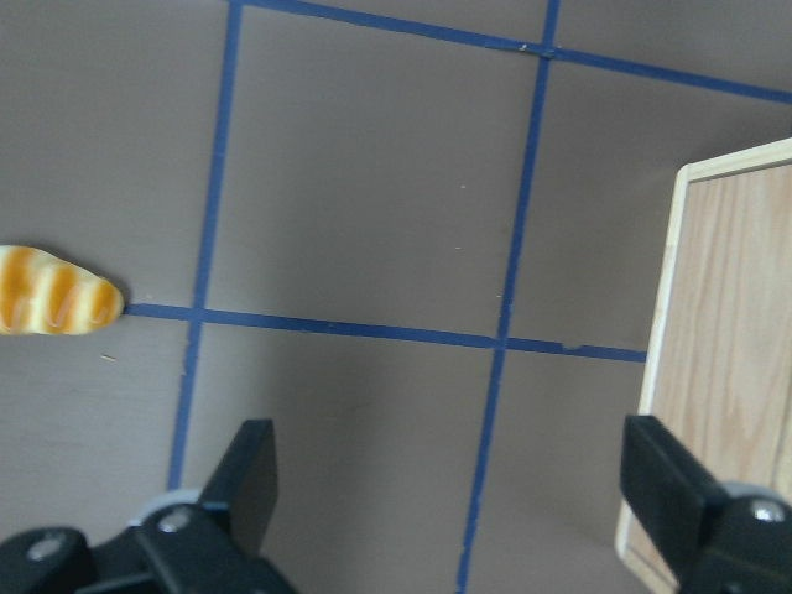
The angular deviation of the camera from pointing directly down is 10 deg.
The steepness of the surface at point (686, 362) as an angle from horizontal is 90 deg.
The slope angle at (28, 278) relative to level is 16 deg.
